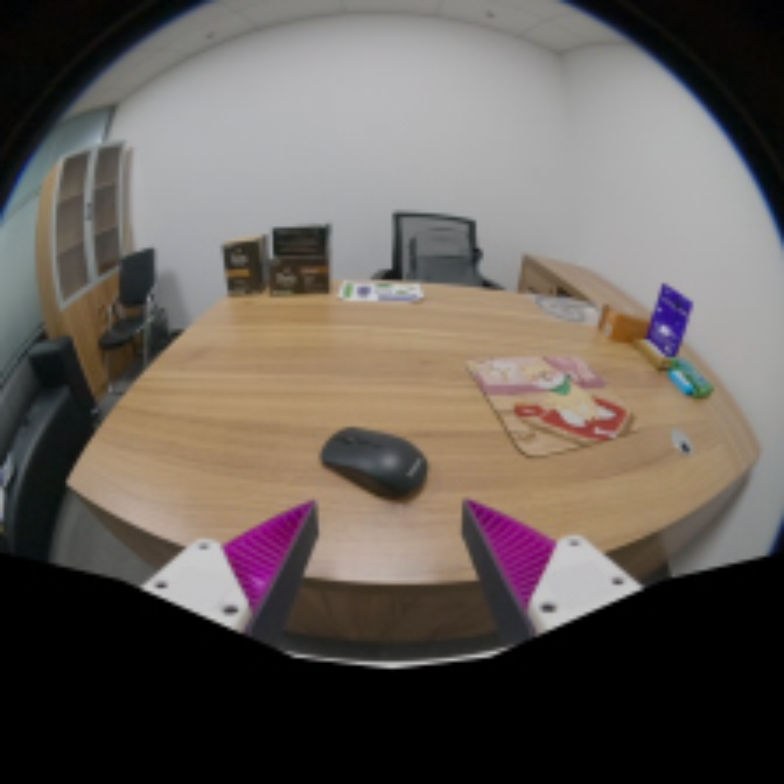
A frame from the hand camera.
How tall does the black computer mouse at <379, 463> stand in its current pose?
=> The black computer mouse at <379, 463> rises 1.2 in from the table.
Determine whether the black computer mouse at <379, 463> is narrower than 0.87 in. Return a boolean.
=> false
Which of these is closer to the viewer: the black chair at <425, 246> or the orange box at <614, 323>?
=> In this photo, of the black chair at <425, 246> and the orange box at <614, 323>, the one closer to the camera is the orange box.
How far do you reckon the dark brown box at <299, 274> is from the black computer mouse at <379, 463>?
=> The estimated distance from the black computer mouse at <379, 463> to the dark brown box at <299, 274> is 21.7 in.
